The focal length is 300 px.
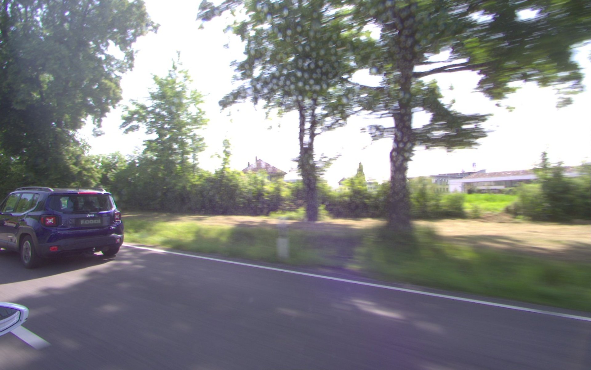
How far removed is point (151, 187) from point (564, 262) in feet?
73.5

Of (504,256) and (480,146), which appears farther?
(480,146)

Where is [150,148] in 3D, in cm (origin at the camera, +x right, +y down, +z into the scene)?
(-1004, -282, 2094)

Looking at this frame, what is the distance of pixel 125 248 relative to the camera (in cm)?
680

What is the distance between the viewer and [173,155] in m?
22.1

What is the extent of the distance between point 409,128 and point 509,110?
633 cm

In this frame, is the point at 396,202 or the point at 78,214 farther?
the point at 396,202

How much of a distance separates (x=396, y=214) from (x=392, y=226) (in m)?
0.34

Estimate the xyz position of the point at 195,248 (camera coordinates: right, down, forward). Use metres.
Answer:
(-2.79, 1.55, 8.43)

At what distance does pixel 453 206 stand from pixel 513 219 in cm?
307

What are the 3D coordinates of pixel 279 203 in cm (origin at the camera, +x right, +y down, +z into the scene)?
(-107, 83, 2043)

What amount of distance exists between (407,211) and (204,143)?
13247 mm

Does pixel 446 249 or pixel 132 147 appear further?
pixel 132 147

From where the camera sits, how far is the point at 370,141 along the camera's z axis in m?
9.04

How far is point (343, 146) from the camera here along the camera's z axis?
16.4 m

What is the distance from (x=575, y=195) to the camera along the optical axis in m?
17.2

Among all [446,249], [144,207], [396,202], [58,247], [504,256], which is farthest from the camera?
[144,207]

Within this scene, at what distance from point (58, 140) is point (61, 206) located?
16029 millimetres

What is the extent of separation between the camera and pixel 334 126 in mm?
15616

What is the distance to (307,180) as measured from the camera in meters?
16.2

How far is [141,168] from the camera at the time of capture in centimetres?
1798

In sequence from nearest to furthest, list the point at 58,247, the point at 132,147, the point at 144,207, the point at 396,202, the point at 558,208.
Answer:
1. the point at 58,247
2. the point at 396,202
3. the point at 558,208
4. the point at 144,207
5. the point at 132,147

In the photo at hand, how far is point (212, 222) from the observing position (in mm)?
13530
